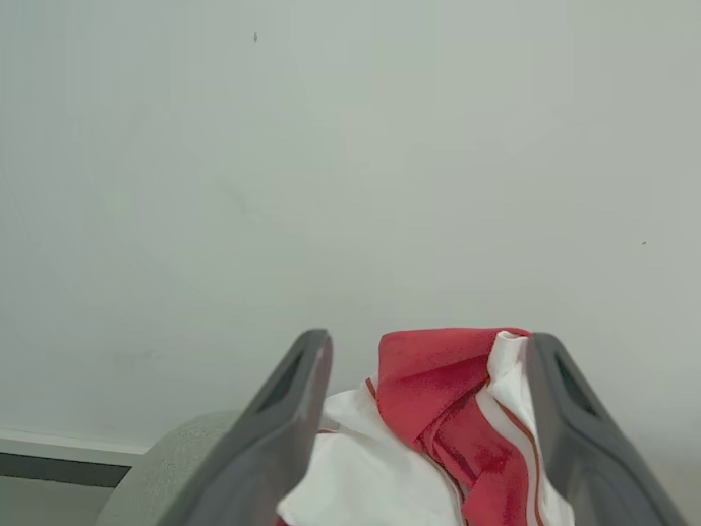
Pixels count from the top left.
shallower of the clothing located at (425, 488) and the spot at pixel (267, 453) = spot at pixel (267, 453)
more distant of the spot at pixel (630, 185) / the spot at pixel (210, 59) = spot at pixel (630, 185)
front-most of the spot at pixel (667, 413), the spot at pixel (650, 138) = spot at pixel (650, 138)
estimated depth of the spot at pixel (257, 187) (centimetres) = 57.5
